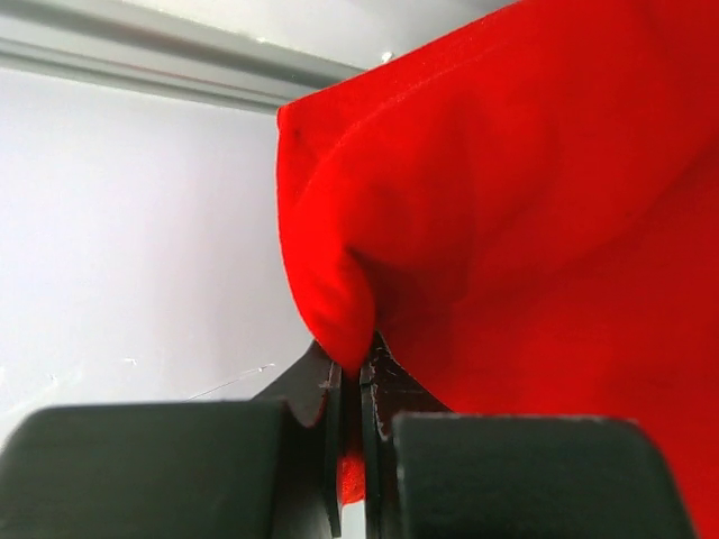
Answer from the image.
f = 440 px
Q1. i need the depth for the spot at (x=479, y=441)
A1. 32 millimeters

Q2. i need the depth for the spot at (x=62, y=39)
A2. 190 millimeters

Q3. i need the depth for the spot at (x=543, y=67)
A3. 153 millimeters

